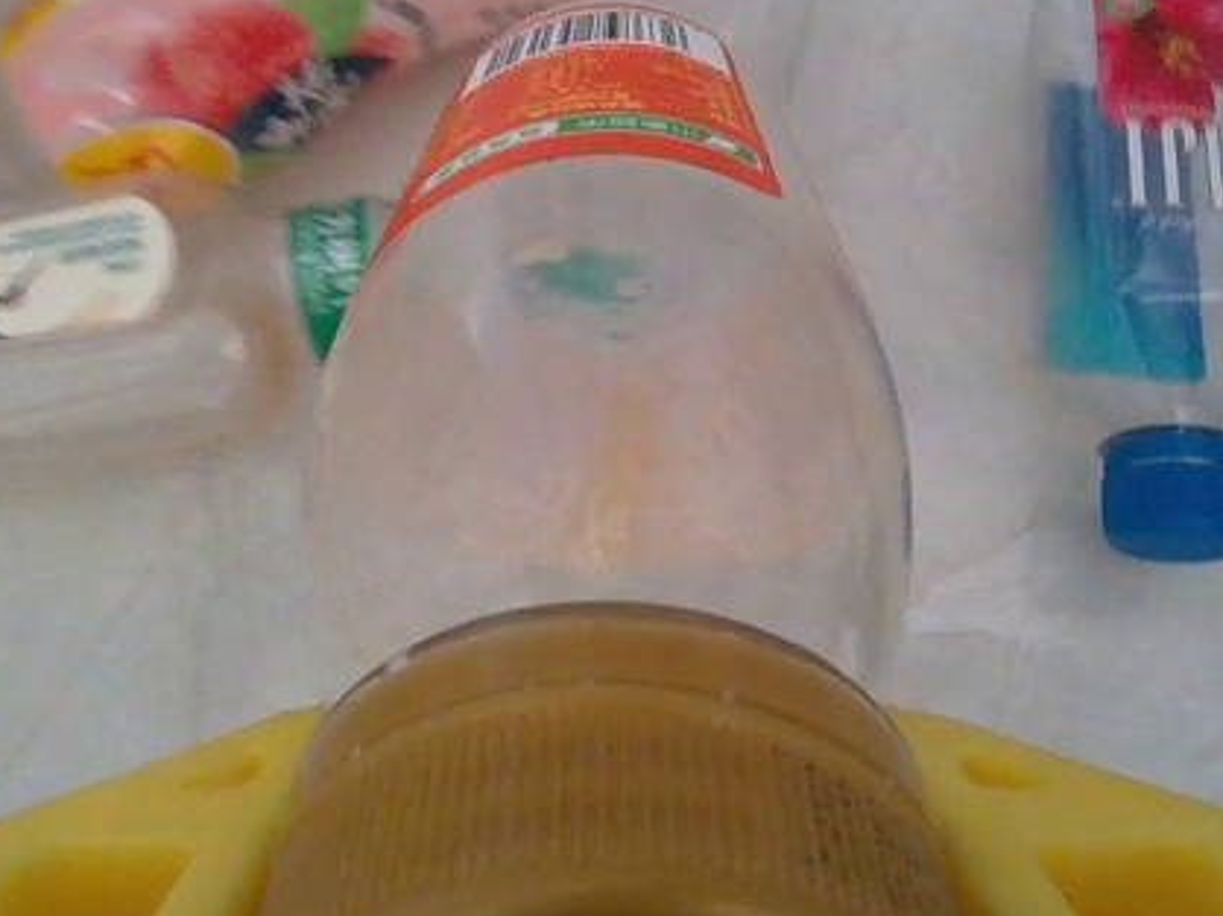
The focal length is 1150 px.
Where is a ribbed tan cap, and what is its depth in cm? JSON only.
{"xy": [612, 794], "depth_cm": 6.0}
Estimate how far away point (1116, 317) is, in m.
0.261
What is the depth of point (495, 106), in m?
0.130
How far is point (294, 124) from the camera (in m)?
0.300
